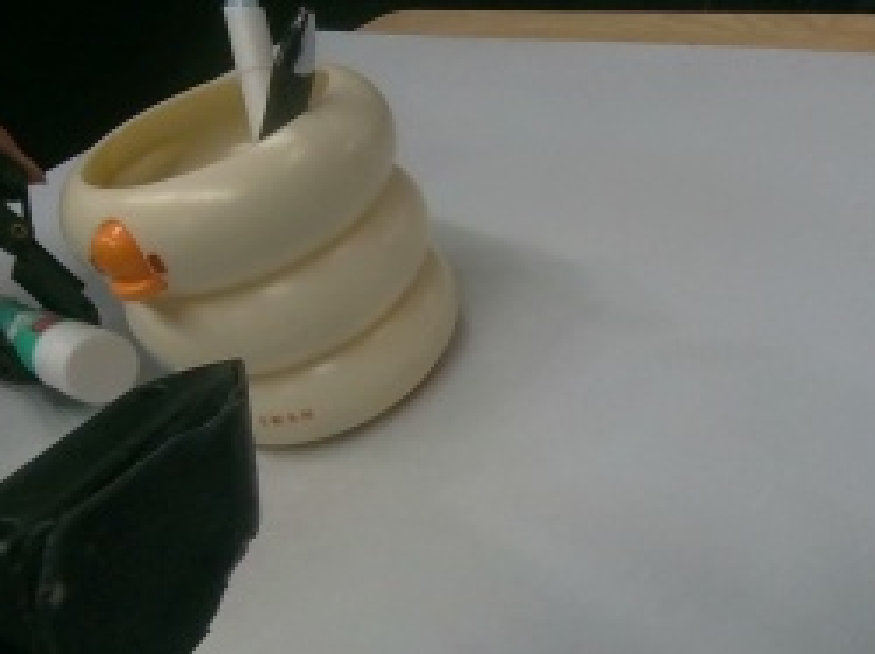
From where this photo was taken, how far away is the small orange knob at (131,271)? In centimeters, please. Roughly 19.6 centimeters
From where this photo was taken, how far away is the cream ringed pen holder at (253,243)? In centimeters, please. Roughly 20.1 centimeters
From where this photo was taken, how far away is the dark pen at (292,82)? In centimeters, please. Roughly 20.5 centimeters
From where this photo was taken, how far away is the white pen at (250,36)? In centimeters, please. Roughly 24.2 centimeters
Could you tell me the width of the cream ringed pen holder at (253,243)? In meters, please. Roughly 0.093 meters
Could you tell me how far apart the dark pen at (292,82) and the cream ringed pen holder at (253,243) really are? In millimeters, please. Roughly 45 millimeters
